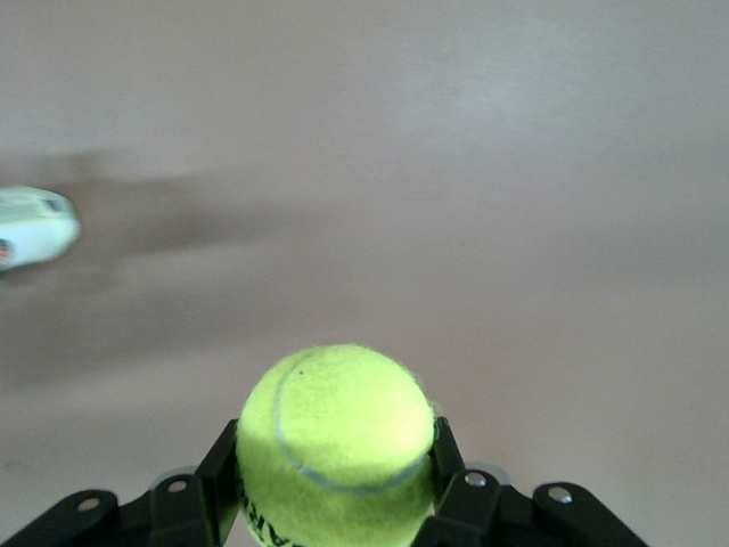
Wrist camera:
Checking the can at column 34, row 225 against the spot at column 537, row 288, the farther from the camera turns out to be the spot at column 537, row 288.
Judging by eye, the ball at column 335, row 439 is one hundred twenty-four millimetres from the camera.
The spot at column 619, row 439 appears at a camera distance of five hundred fifty-eight millimetres.
From where the picture was taken, the spot at column 550, row 234 is about four hundred eighty-five millimetres away.
The camera is separated from the spot at column 414, row 174 by four hundred sixty-five millimetres.
From the ball at column 335, row 439 to the spot at column 537, row 288 it is four hundred thirty millimetres.
The spot at column 568, row 156 is at a depth of four hundred sixty-three millimetres.
The range from the camera to the spot at column 597, row 442 is five hundred fifty-nine millimetres.
